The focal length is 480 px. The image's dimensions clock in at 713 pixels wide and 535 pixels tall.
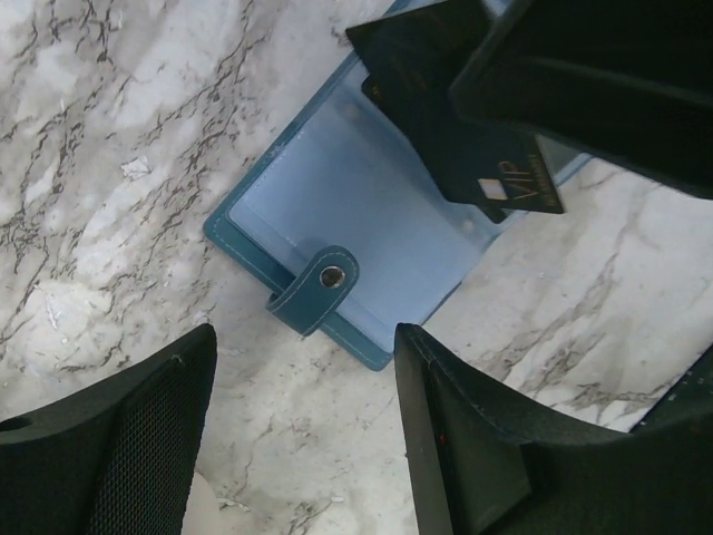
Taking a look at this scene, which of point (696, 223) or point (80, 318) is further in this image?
point (696, 223)

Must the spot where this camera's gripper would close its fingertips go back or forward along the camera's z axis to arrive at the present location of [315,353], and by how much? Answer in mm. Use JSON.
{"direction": "forward", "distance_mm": 74}

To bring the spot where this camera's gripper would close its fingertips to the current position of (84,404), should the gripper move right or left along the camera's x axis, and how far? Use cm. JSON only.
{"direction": "left", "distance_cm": 3.2}

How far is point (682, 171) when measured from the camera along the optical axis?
10.6cm

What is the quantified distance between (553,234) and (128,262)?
0.194 metres

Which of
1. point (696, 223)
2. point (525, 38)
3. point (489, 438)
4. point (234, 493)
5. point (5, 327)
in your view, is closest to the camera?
point (489, 438)

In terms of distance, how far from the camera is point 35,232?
187mm

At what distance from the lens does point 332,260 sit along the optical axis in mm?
187

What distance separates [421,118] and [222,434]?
0.163 m

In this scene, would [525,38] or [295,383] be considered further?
[295,383]

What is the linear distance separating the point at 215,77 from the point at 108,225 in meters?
0.074

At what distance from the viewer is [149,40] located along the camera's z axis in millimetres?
184

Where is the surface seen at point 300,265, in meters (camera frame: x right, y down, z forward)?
(-0.024, -0.001, 0.206)

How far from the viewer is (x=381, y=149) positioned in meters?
0.203

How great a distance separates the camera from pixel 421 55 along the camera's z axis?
0.157 meters

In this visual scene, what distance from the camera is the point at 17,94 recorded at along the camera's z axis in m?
0.177

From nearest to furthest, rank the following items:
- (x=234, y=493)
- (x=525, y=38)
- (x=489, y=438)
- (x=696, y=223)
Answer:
(x=489, y=438) < (x=525, y=38) < (x=234, y=493) < (x=696, y=223)

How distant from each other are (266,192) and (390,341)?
8.5 cm

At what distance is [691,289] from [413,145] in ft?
0.572

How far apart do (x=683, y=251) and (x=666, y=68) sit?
0.636 ft

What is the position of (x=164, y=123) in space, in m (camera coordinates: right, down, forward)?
(-0.077, -0.058, 0.190)

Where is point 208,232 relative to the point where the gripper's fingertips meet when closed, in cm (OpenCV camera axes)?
(-4.6, -3.5, 5.0)

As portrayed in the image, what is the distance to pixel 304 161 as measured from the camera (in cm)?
19.8

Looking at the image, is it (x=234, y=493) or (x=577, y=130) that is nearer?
(x=577, y=130)

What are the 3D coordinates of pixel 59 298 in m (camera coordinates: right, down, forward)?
(-0.124, 0.013, 0.193)

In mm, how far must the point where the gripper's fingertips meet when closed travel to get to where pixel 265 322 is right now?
71

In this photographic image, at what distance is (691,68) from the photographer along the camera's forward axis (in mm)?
92
